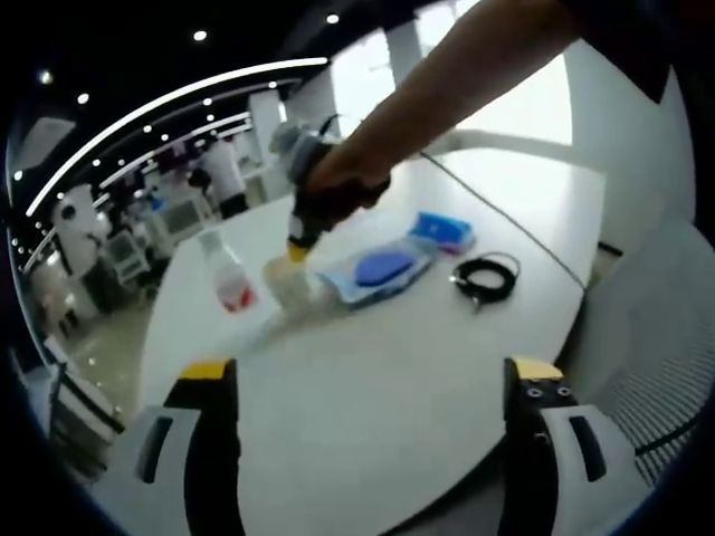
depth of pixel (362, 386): 24 centimeters.
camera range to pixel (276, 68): 348 centimeters.
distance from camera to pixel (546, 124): 146 centimeters.
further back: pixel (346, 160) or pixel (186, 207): Pixel (186, 207).
